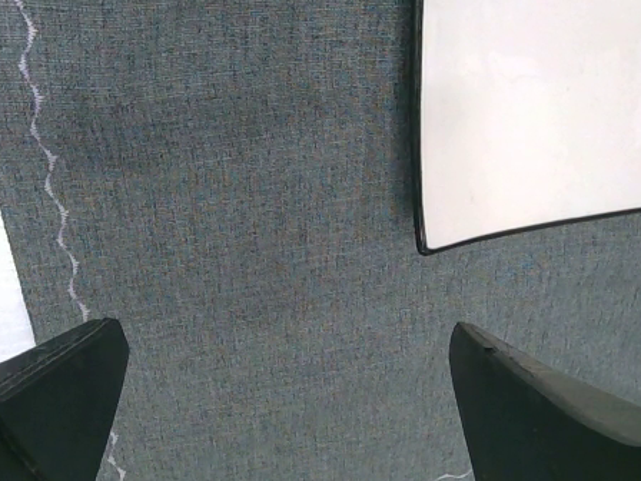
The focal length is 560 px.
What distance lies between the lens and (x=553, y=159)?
26.0 cm

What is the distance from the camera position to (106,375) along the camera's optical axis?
135mm

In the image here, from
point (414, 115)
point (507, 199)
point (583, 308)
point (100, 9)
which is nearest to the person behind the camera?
point (100, 9)

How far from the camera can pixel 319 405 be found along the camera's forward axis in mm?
286

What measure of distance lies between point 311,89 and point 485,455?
15.1 cm

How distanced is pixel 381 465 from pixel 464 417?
202 millimetres

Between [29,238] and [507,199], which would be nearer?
[29,238]

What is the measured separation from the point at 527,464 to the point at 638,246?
261mm

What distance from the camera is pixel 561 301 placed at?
312 mm

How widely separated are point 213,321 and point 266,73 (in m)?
0.108

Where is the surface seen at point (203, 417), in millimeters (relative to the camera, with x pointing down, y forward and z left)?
(86, 266, 57)

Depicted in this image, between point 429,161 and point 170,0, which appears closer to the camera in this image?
point 170,0

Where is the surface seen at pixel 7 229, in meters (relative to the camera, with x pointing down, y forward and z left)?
(-0.004, 0.205, 0.117)

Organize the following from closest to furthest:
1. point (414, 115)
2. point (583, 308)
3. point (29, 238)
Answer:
point (29, 238), point (414, 115), point (583, 308)

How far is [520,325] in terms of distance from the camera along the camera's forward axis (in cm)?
31.0

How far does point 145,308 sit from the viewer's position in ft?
0.769

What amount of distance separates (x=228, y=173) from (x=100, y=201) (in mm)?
50

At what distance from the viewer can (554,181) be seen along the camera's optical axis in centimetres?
26.4

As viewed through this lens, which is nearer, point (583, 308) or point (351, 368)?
point (351, 368)

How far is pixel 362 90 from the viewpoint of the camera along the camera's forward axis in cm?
22.8

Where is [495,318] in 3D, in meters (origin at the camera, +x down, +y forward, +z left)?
(0.042, 0.301, -0.094)

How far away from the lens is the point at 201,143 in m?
0.215

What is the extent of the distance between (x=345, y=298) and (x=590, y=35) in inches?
6.16
